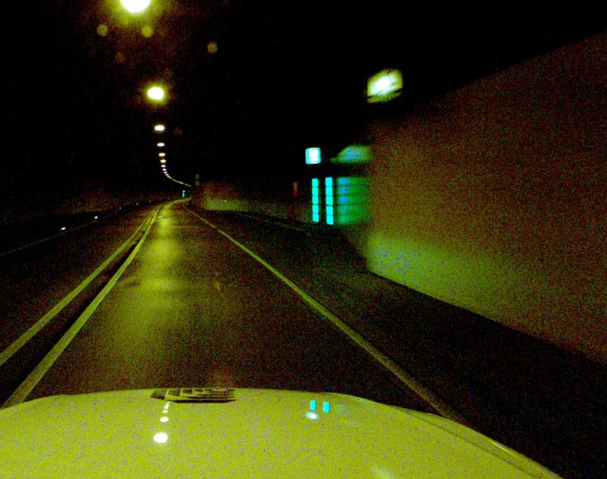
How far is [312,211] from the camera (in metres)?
22.5

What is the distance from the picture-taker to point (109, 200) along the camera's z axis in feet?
159

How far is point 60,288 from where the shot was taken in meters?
7.94

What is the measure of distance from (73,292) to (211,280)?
246 centimetres

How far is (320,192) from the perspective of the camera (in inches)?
841

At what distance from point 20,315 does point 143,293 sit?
77.9 inches

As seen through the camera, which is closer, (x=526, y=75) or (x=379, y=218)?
(x=526, y=75)

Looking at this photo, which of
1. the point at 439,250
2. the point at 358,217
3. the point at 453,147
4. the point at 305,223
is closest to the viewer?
the point at 453,147

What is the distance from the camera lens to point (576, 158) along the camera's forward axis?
4.83 meters

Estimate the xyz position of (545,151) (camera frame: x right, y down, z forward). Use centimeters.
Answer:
(208, -80, 518)

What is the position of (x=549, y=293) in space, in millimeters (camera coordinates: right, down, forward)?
(2100, 450, 5268)

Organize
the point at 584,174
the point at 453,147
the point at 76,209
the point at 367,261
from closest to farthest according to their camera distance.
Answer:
1. the point at 584,174
2. the point at 453,147
3. the point at 367,261
4. the point at 76,209

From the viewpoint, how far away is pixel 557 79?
4.96 meters

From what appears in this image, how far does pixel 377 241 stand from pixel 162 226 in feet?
53.3

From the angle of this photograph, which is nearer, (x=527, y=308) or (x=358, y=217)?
(x=527, y=308)

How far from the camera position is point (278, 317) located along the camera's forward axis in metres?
6.52

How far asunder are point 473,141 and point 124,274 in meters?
6.42

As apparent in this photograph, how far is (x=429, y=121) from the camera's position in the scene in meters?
7.18

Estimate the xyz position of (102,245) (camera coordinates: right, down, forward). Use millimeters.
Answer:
(-6181, 244, 14805)

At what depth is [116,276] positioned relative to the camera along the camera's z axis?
9217 mm

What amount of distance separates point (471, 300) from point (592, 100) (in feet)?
8.74

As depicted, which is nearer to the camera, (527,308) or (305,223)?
(527,308)

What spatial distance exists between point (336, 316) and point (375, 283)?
5.86ft
